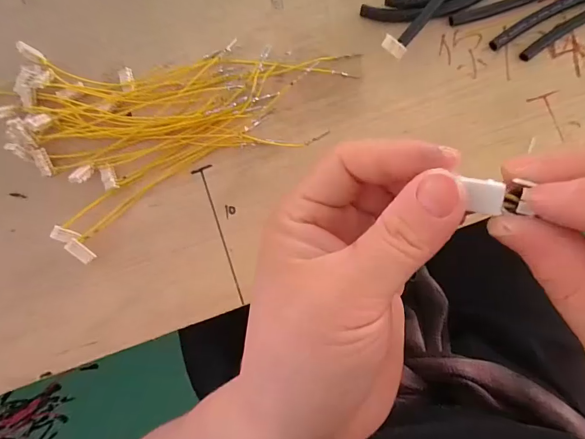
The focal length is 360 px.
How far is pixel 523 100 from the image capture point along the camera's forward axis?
0.240m

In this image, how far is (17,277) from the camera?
293 mm

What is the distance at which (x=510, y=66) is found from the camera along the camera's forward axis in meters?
0.241

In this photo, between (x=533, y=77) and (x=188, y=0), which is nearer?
(x=533, y=77)

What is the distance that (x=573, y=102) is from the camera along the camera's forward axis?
23.6cm

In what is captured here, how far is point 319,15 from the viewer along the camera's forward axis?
258 mm

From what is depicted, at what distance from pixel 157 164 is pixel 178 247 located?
0.062 metres

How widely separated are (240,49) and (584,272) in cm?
24.5

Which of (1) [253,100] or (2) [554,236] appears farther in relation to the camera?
(1) [253,100]

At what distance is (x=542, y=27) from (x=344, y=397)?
0.906 feet

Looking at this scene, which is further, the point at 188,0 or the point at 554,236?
the point at 188,0

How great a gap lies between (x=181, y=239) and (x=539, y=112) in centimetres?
27.0

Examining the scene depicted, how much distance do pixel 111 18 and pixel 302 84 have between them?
0.515ft

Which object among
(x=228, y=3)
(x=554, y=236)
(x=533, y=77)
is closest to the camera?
(x=554, y=236)

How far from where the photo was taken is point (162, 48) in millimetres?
271

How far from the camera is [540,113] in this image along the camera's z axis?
23.8 centimetres

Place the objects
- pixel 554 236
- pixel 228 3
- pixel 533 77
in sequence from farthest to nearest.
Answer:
pixel 228 3 → pixel 533 77 → pixel 554 236

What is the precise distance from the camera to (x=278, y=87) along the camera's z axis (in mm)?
261

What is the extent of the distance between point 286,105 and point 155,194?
116 mm

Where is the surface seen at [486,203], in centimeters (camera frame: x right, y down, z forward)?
(6.1, -0.5, 11.1)

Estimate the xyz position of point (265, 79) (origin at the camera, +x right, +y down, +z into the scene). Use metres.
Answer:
(-0.020, -0.103, 0.259)

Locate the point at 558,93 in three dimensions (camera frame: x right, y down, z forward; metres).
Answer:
(0.186, -0.088, 0.236)

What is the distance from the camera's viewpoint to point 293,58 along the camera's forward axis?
0.258m
